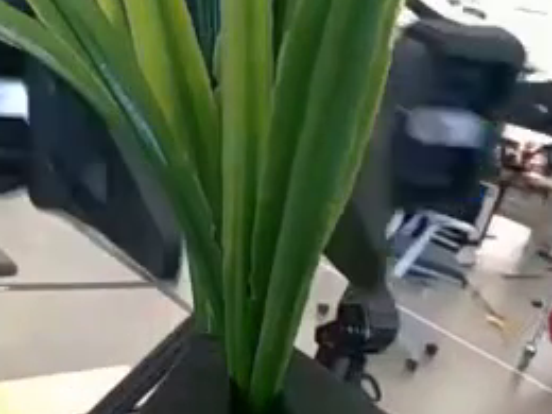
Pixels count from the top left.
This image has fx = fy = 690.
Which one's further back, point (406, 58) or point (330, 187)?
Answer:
Point (406, 58).
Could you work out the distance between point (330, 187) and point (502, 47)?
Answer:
Approximately 15.5 centimeters.
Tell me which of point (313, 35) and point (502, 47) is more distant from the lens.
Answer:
Point (502, 47).
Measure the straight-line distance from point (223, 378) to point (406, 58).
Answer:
Approximately 15.8 centimeters.
